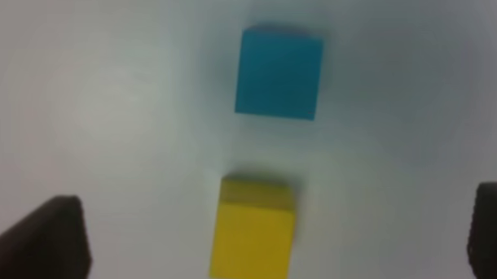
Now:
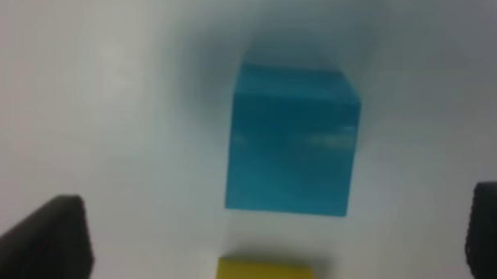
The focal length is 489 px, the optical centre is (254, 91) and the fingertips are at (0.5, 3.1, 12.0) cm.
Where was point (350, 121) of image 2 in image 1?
[316, 52]
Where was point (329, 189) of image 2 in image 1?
[303, 98]
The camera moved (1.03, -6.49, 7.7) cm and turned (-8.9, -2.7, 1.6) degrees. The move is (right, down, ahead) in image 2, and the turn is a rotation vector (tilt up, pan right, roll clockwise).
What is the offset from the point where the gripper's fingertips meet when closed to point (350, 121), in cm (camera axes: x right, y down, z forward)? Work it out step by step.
Match in image 1: (316, 52)
Lens distortion: small
Corrected for the turn = (316, 52) rotated by (8.9, 2.7, -1.6) degrees = (339, -29)
Parallax in y = -29 - 121 = -150 px
Pixels from centre = -29 - 91 = -120 px
Depth = (focal length × move down - pixels from centre × move ahead) / parallax = (489 × (-6.49) - (-120) × 7.7) / (-150) = (-3173.61 - (-924)) / (-150) = -2249.61 / (-150) = 15.0 cm
Right of the camera = (x - centre x) × depth / focal length = (350 - 254) × 15.0 / 489 = 2.9 cm
Down from the camera = (y - centre y) × depth / focal length = (121 - 91) × 15.0 / 489 = 0.9 cm
Offset = (right, down, depth) - fingertips = (2.9, 0.9, 15.0) - (0.5, 3.1, 12.0) = (2.4, -2.2, 3.0) cm
Would the fingertips close on that exact spot? no
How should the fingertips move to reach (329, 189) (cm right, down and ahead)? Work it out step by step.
Match in image 1: (303, 98)
Lens distortion: small
Corrected for the turn = (303, 98) rotated by (8.9, 2.7, -1.6) degrees = (326, 20)
Parallax in y = 20 - 189 = -169 px
Pixels from centre = 20 - 91 = -71 px
Depth = (focal length × move down - pixels from centre × move ahead) / parallax = (489 × (-6.49) - (-71) × 7.7) / (-169) = (-3173.61 - (-546.7)) / (-169) = -2626.91 / (-169) = 15.5 cm
Right of the camera = (x - centre x) × depth / focal length = (329 - 254) × 15.5 / 489 = 2.4 cm
Down from the camera = (y - centre y) × depth / focal length = (189 - 91) × 15.5 / 489 = 3.1 cm
Offset = (right, down, depth) - fingertips = (2.4, 3.1, 15.5) - (0.5, 3.1, 12.0) = (1.9, 0.0, 3.5) cm
Would the fingertips close on that exact spot? no
